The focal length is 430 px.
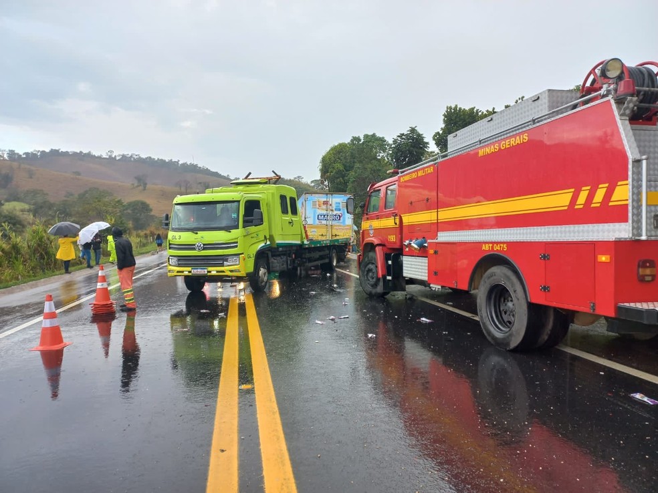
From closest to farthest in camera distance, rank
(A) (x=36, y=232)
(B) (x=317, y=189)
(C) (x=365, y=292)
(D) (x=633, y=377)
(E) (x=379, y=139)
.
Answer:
(D) (x=633, y=377) → (C) (x=365, y=292) → (A) (x=36, y=232) → (E) (x=379, y=139) → (B) (x=317, y=189)

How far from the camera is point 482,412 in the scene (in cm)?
381

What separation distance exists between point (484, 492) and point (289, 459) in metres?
1.31

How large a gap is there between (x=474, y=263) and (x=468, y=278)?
279 millimetres

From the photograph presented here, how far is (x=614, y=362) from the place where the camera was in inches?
199

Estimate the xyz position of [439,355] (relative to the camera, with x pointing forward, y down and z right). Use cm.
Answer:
(554, 141, 143)

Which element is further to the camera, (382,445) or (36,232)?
(36,232)

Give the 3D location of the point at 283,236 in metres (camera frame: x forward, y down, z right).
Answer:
(12.66, -0.29, -1.36)

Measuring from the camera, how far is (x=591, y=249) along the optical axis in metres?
4.38

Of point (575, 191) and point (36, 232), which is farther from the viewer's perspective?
point (36, 232)

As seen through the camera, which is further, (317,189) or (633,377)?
(317,189)

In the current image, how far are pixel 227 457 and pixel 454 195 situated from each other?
16.8 ft

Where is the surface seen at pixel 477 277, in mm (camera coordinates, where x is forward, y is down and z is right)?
(6336, 461, 2198)

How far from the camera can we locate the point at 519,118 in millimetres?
5793

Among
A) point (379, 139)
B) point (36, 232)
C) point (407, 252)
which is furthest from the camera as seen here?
point (379, 139)

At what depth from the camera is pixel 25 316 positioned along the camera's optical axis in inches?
348

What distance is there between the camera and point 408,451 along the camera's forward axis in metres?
3.14

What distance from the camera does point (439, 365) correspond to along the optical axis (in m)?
5.14

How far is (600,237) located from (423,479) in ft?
10.00

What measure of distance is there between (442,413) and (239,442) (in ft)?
5.80

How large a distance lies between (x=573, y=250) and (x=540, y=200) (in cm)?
75

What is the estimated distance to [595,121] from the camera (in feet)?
14.4

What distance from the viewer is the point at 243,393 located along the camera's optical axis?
14.0ft
